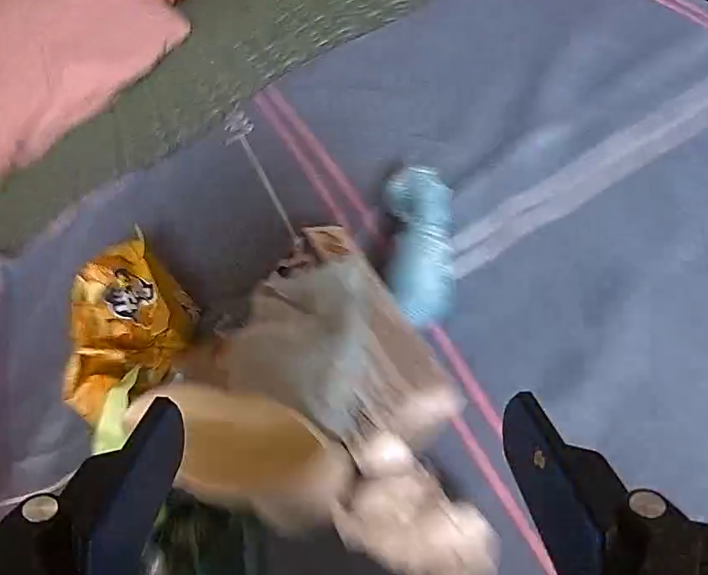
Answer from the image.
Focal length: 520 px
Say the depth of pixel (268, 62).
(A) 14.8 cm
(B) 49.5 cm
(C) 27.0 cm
B
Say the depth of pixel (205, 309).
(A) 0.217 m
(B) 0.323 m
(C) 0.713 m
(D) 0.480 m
B
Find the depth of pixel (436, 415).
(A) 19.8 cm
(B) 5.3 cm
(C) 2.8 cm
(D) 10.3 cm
A
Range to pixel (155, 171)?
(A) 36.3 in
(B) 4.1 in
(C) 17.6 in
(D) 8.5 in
C
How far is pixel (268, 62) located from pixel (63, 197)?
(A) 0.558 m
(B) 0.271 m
B
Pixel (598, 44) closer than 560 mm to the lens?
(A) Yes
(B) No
A
